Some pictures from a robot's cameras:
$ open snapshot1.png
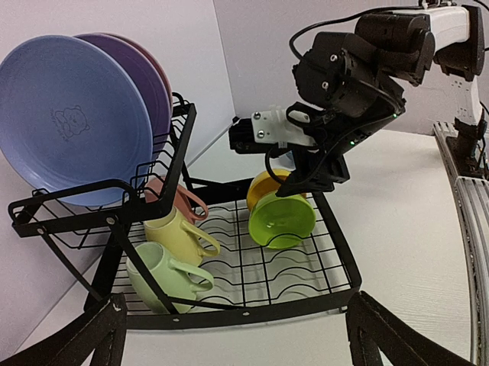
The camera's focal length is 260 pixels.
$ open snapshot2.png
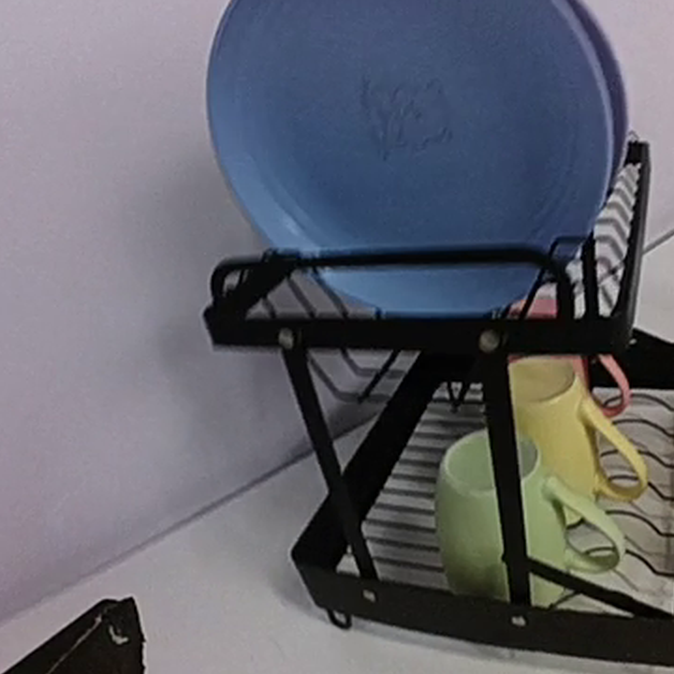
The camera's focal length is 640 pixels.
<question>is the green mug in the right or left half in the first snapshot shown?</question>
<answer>left</answer>
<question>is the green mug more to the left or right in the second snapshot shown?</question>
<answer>right</answer>
